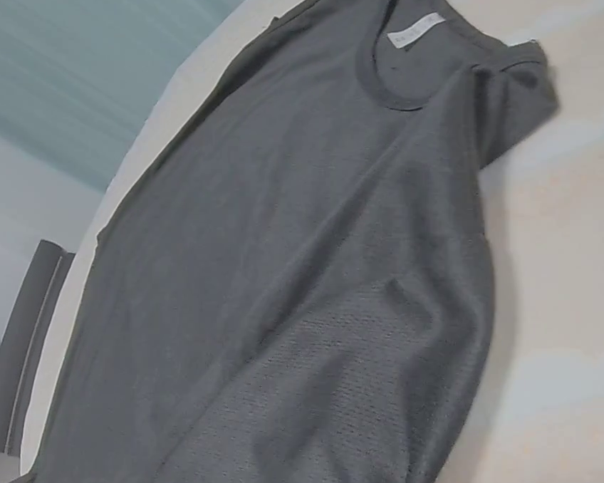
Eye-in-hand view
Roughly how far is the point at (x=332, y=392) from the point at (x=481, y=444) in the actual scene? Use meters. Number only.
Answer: 0.049
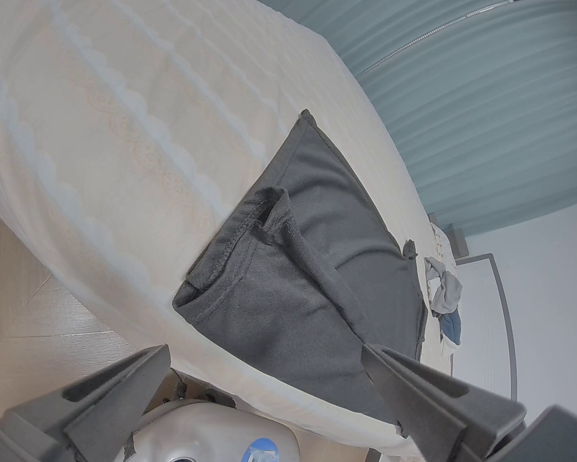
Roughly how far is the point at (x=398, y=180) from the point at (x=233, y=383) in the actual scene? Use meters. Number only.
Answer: 0.851
